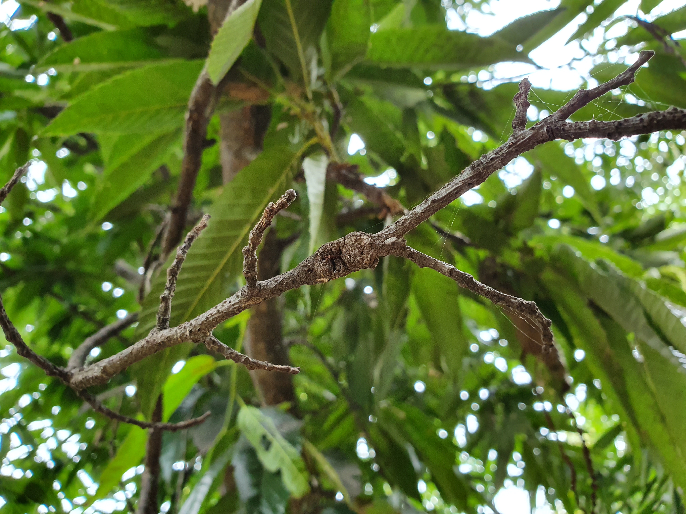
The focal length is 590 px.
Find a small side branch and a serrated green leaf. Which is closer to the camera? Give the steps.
Small side branch: at (476, 287), depth ≈ 19.1 cm
Serrated green leaf: at (212, 260), depth ≈ 33.8 cm
Compare the depths: 19.1 < 33.8
Closer: small side branch
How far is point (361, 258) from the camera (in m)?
0.191
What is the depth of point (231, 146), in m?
0.483
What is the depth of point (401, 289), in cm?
43.1
